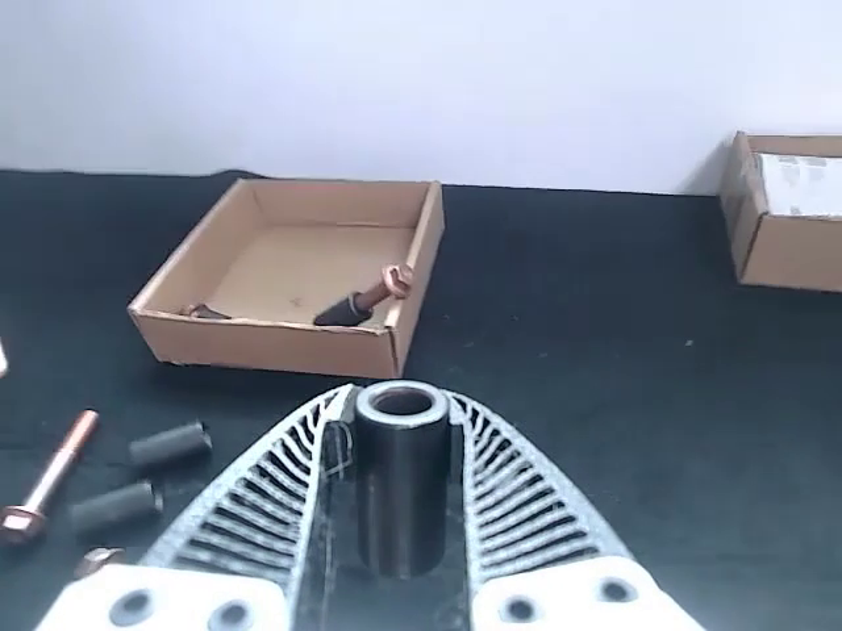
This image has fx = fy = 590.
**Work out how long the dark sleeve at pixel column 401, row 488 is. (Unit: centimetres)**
4.2

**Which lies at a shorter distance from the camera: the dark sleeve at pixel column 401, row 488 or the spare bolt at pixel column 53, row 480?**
dark sleeve

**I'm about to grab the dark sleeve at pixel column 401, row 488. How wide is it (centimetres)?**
1.8

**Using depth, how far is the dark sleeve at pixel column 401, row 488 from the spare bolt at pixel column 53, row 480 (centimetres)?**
24.3

